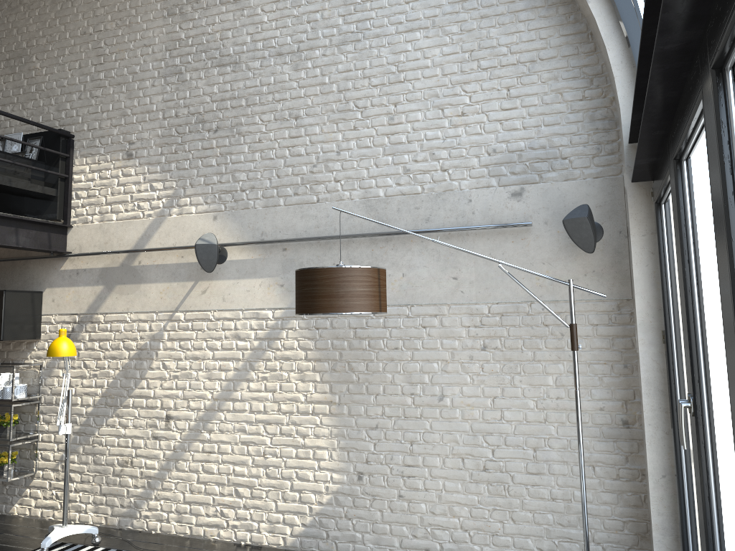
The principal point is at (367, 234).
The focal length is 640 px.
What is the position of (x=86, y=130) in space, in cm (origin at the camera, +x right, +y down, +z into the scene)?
(-253, -93, 572)

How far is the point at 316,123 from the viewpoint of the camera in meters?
4.89

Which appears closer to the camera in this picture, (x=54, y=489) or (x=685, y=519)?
(x=685, y=519)

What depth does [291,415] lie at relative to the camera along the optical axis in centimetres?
468

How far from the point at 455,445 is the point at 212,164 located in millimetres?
2865

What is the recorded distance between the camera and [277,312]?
15.8 ft

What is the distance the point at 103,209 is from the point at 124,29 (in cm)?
163

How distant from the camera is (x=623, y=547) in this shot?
12.5 ft

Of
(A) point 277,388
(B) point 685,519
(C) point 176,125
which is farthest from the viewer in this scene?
(C) point 176,125

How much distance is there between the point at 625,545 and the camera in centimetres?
382

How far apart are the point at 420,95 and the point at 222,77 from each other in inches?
68.5

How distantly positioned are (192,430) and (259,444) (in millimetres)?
604

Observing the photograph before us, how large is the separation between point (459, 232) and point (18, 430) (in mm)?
4227

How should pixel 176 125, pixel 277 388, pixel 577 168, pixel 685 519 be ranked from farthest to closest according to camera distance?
1. pixel 176 125
2. pixel 277 388
3. pixel 577 168
4. pixel 685 519

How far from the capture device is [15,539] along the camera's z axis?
16.0 feet

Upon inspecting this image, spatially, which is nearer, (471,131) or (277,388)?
(471,131)

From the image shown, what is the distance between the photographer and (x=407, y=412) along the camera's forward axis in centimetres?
437

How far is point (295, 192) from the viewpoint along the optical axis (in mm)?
4884

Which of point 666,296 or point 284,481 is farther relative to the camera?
point 284,481

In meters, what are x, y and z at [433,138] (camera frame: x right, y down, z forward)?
(0.47, -0.68, 4.54)

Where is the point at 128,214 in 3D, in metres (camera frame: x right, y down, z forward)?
(-2.05, -0.17, 5.43)

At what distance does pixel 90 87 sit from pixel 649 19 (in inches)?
198

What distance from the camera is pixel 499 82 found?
4424 mm
